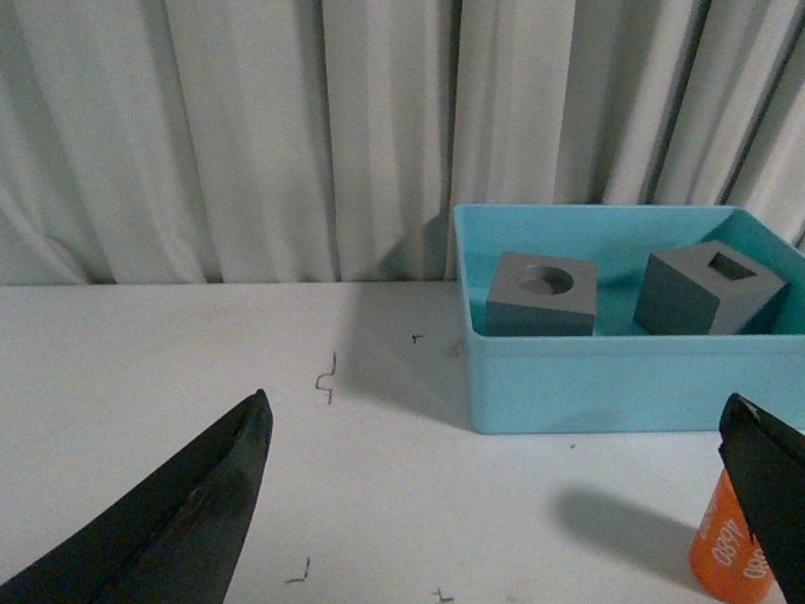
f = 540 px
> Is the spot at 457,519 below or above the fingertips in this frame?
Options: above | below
below
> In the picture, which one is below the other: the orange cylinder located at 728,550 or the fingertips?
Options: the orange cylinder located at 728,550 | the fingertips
the orange cylinder located at 728,550
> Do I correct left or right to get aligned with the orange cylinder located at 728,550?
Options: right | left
right
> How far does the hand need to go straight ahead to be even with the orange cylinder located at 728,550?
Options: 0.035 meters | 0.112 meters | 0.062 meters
0.112 meters
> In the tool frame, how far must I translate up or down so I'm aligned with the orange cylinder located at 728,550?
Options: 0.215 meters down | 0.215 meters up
0.215 meters down
